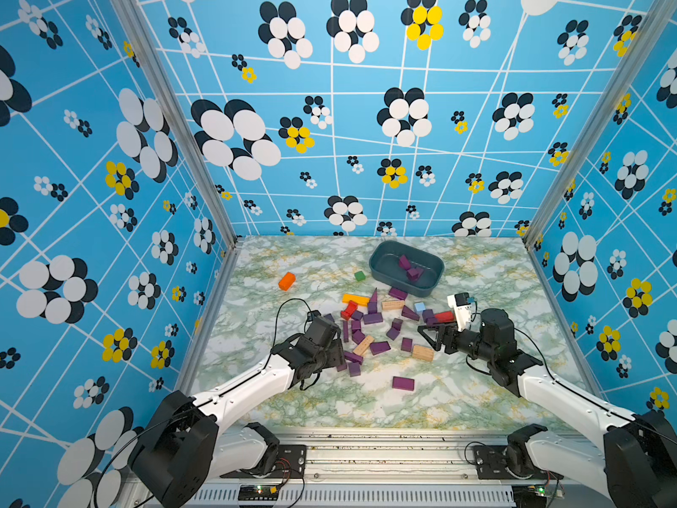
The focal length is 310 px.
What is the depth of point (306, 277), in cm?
111.7
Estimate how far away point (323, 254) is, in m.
1.181
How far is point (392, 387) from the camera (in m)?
0.864
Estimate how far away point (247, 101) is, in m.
0.875
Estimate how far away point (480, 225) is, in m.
1.215
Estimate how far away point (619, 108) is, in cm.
83.2
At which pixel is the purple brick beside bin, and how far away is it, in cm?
(395, 293), 105.8 cm
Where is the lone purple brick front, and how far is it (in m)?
(408, 384), 0.867 m
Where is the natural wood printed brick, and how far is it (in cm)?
(388, 305), 102.5 cm
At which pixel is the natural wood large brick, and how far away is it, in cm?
(419, 352), 90.5 cm
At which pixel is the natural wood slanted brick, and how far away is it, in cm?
(360, 351), 92.6 cm
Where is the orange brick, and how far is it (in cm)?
(286, 281), 108.5 cm
